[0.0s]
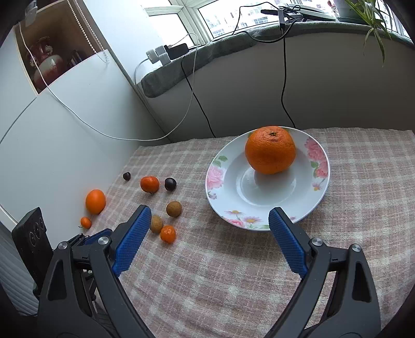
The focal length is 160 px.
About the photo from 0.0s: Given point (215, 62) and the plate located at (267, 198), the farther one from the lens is point (215, 62).
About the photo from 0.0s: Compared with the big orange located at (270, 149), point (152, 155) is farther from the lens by 258 mm.
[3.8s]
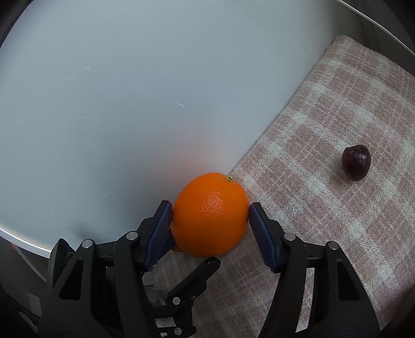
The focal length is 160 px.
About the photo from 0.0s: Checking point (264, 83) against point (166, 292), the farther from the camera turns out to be point (264, 83).
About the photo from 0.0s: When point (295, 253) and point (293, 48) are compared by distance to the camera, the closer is point (295, 253).
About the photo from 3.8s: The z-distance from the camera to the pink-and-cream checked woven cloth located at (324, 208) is 154 mm.
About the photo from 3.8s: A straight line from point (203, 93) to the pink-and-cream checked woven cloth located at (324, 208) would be 205 mm long.
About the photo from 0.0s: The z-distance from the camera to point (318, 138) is 234 mm.
